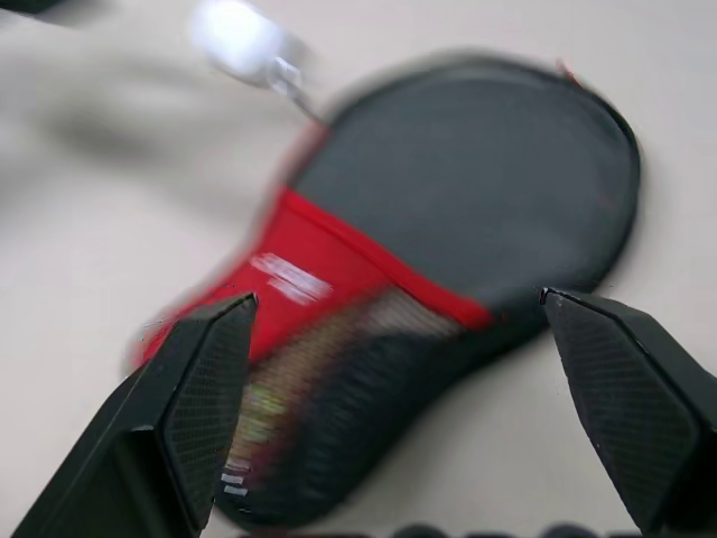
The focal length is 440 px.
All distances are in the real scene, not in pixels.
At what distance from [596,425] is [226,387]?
0.069 metres

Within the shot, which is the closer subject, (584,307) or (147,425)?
(147,425)

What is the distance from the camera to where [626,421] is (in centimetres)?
7.2

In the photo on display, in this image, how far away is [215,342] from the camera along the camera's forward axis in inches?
3.05

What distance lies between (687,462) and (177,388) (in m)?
0.071

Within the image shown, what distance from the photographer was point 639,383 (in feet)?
0.227

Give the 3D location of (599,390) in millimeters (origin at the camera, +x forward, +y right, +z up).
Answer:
(81, 45, -22)

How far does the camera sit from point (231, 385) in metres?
0.086

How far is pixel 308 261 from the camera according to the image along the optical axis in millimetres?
188

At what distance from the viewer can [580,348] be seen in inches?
3.49

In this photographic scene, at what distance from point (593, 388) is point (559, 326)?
0.018 meters

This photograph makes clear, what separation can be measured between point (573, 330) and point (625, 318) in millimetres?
16

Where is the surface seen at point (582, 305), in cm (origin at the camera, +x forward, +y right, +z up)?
(8.8, 4.6, -0.7)

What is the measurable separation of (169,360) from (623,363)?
7.4 centimetres

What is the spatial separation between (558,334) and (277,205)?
0.463 feet

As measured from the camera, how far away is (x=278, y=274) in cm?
18.7

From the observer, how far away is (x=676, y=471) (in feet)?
0.202

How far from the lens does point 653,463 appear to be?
0.216ft

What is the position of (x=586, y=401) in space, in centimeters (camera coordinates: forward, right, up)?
(8.6, 4.5, -2.6)

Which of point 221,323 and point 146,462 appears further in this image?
point 221,323

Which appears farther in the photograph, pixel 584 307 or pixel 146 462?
pixel 584 307
